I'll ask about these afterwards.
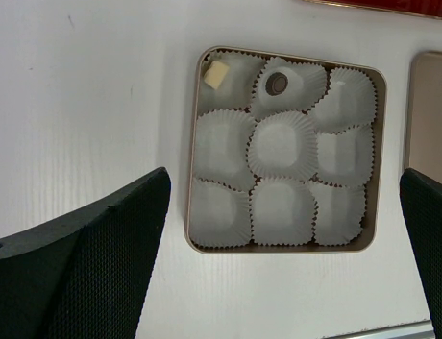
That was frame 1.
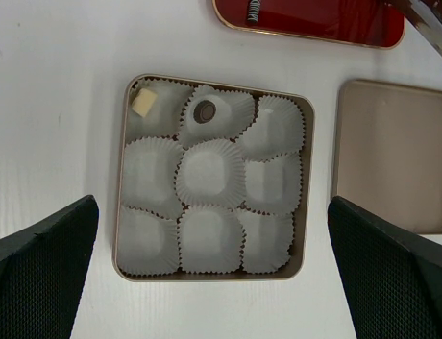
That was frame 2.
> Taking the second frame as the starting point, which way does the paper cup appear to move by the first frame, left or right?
right
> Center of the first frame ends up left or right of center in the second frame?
left
